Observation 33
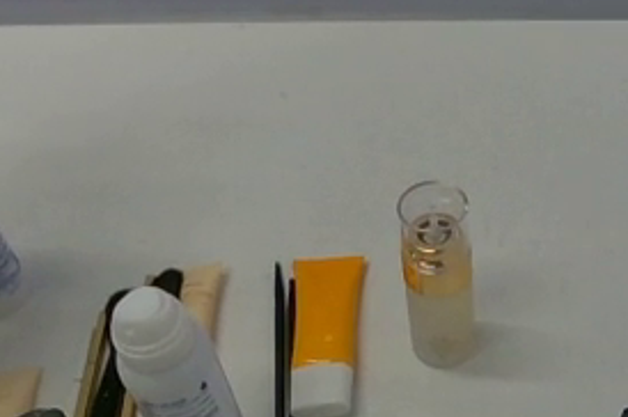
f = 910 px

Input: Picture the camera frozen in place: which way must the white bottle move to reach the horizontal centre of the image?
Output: Right.
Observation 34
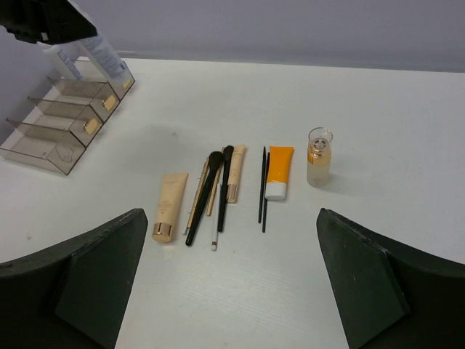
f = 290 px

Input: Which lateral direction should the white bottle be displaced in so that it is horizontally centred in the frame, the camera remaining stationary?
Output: Right.
